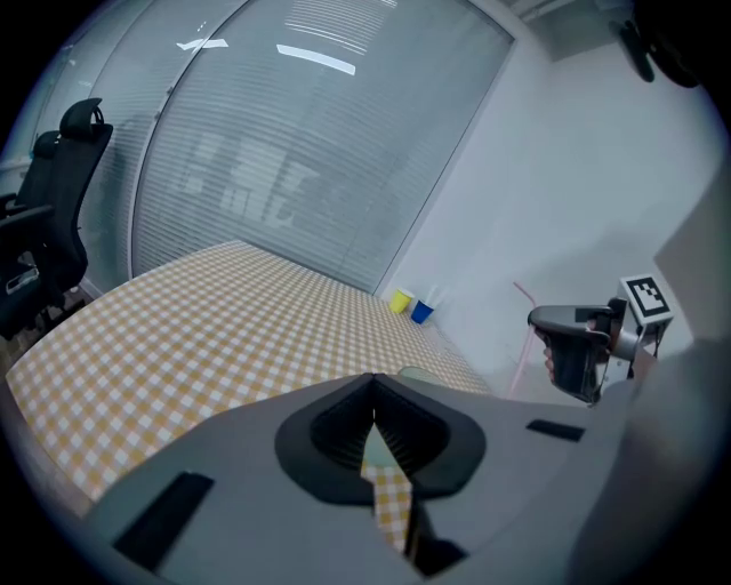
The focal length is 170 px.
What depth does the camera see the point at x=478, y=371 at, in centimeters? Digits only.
44.8

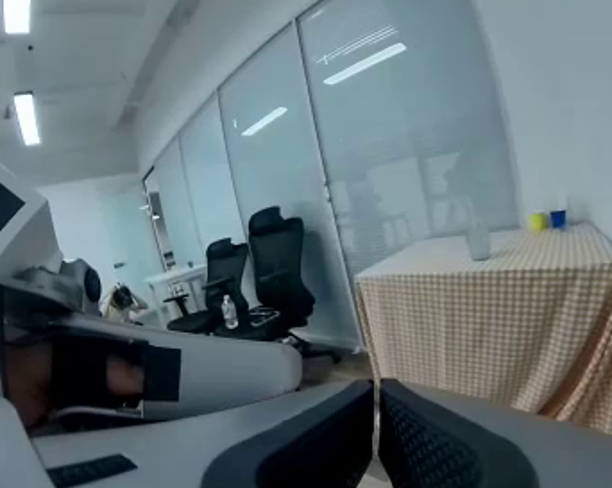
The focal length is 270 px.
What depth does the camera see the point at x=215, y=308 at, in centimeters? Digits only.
210.8

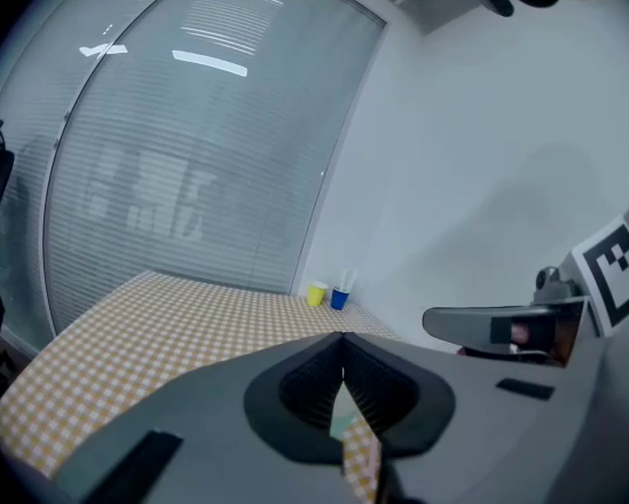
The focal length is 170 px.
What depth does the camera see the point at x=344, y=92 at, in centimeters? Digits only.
54.5

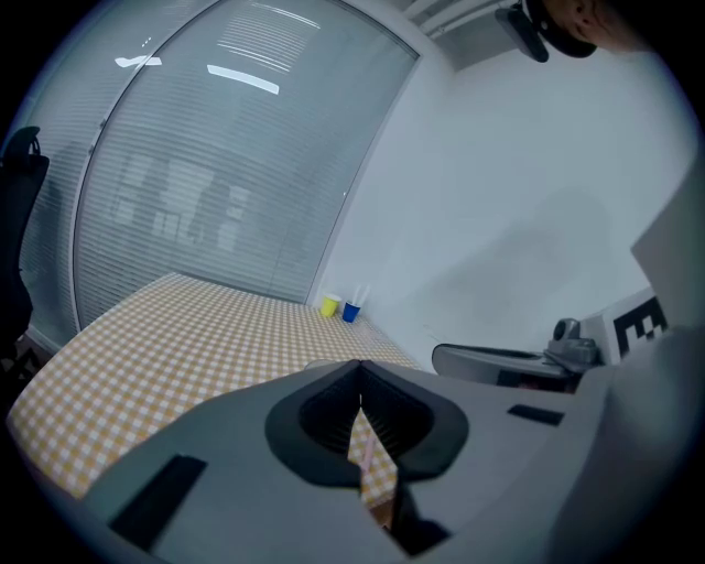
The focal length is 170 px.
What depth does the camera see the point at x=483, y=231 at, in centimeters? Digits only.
39.6

